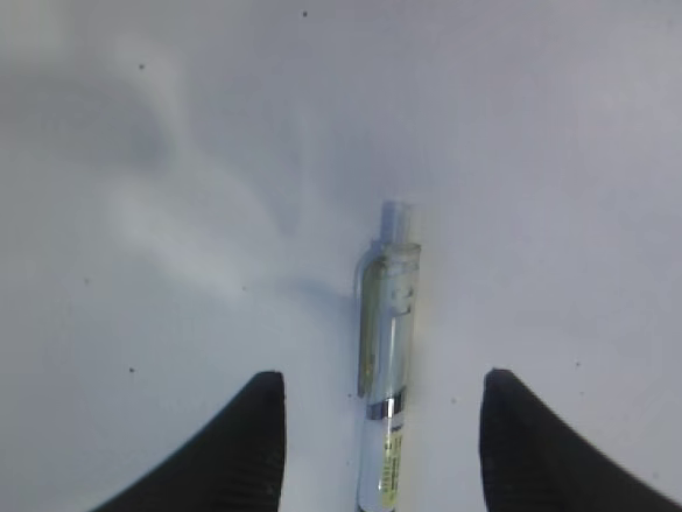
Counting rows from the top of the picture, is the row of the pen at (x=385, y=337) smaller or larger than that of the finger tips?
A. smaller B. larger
A
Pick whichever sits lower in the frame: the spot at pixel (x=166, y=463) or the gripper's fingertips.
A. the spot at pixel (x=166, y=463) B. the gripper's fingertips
A
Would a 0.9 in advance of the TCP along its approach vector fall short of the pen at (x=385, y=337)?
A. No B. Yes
B
